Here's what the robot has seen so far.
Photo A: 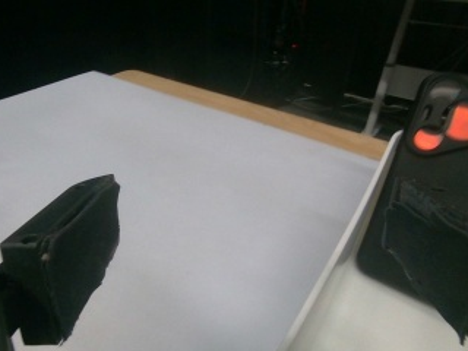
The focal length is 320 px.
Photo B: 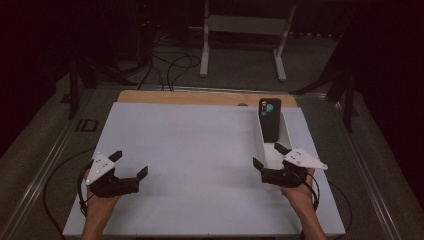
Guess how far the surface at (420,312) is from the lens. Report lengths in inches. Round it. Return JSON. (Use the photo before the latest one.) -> {"answer_in": 9}
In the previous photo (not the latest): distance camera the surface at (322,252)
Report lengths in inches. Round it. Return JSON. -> {"answer_in": 11}
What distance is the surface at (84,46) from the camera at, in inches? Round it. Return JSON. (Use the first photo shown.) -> {"answer_in": 52}
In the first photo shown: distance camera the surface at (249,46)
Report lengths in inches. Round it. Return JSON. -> {"answer_in": 58}
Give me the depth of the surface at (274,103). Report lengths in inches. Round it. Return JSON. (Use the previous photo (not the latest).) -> {"answer_in": 76}
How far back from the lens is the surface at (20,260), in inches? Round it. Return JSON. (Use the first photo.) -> {"answer_in": 2}
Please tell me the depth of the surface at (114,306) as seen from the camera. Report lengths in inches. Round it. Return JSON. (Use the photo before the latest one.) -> {"answer_in": 9}
